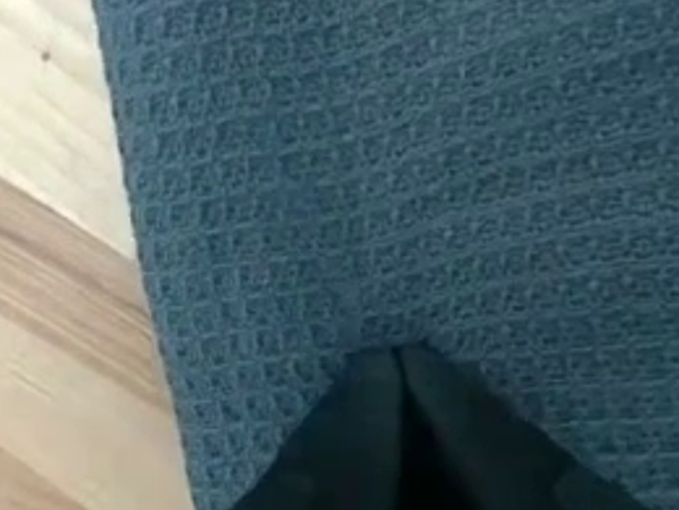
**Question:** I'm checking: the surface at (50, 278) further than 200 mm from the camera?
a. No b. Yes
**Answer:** a

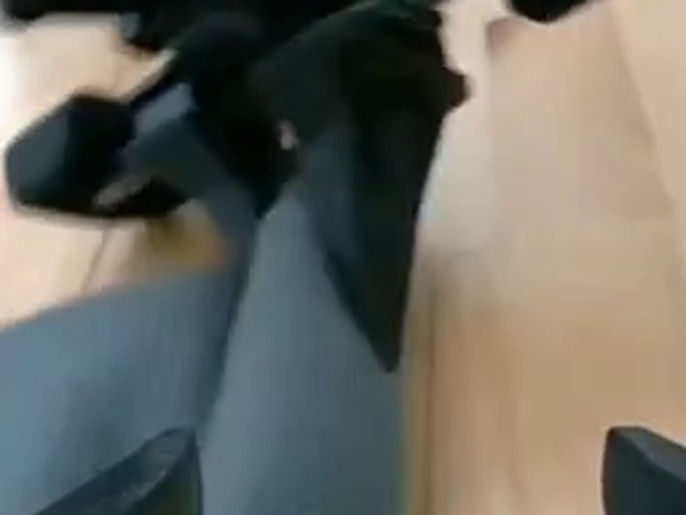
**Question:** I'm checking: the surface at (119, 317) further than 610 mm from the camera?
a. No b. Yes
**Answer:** a

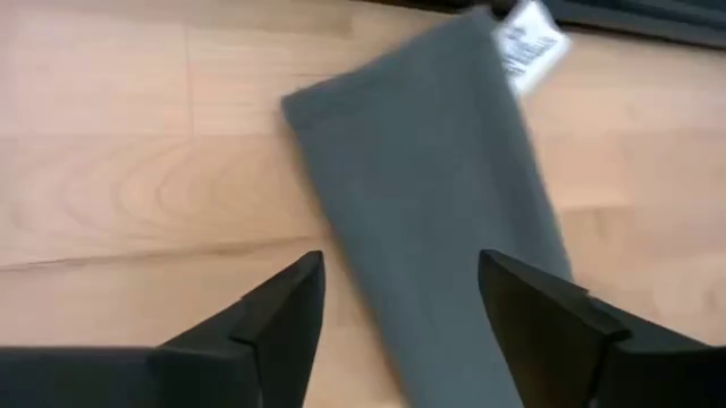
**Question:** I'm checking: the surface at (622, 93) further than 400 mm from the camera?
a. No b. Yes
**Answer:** a

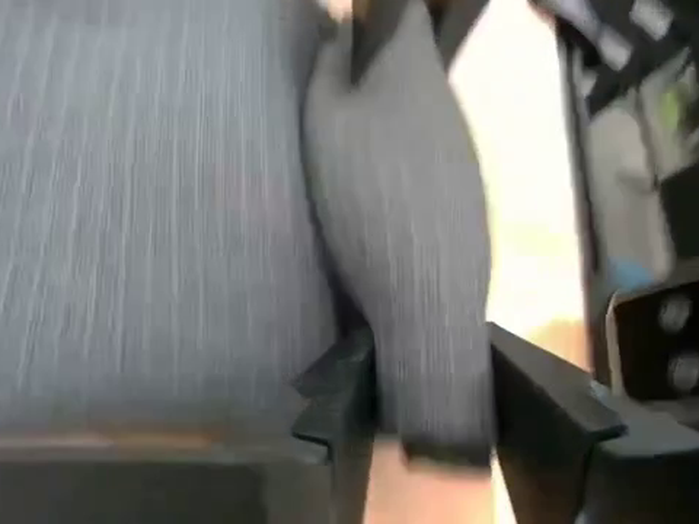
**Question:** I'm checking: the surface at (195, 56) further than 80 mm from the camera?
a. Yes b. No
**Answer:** a

